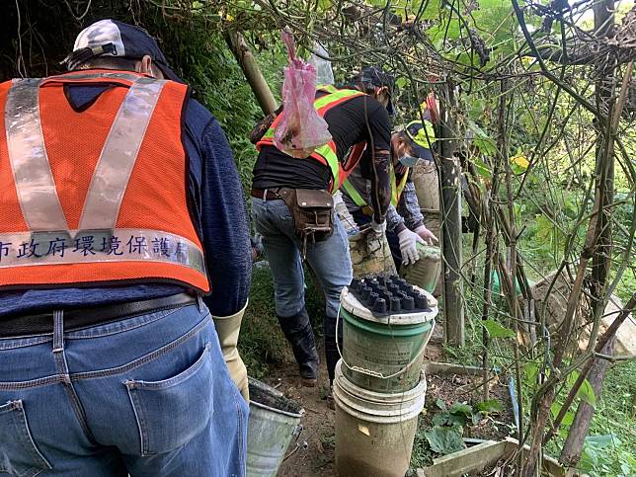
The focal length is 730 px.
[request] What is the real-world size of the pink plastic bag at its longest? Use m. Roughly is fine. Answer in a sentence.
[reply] The longest visible dimension of the pink plastic bag is 0.4 m.
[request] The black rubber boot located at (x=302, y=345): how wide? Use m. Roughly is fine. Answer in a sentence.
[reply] The real width of the black rubber boot located at (x=302, y=345) is roughly 0.1 m.
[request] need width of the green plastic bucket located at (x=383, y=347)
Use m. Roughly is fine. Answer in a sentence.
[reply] The breadth of the green plastic bucket located at (x=383, y=347) is about 0.3 m.
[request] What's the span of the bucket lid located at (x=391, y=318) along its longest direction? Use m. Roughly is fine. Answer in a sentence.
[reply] In the real world, the longest dimension of the bucket lid located at (x=391, y=318) is about 0.3 m.
